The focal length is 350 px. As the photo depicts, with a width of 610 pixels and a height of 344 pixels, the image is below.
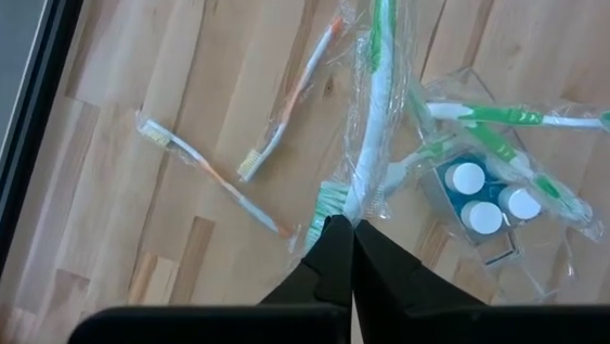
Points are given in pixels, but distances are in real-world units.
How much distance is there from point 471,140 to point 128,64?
34.0 centimetres

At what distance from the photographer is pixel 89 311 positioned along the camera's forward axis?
0.375m

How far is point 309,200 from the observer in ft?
1.146

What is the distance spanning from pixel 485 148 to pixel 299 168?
17.1 centimetres

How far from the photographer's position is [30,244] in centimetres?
38.1

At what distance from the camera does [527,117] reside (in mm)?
229

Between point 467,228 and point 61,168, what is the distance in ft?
1.310

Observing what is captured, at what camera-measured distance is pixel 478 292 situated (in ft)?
1.091

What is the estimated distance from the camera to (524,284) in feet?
1.075

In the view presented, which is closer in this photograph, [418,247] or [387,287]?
[387,287]

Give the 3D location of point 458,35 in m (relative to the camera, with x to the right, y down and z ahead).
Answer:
(0.150, -0.133, 0.334)

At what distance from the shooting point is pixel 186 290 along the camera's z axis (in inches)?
14.31

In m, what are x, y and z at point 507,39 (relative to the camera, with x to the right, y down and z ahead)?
(0.196, -0.128, 0.329)

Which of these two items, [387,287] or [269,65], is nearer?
[387,287]

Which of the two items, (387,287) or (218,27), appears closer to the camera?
(387,287)

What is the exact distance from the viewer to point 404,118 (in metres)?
0.337

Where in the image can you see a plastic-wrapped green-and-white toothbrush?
(372, 103)

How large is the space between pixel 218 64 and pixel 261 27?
57mm
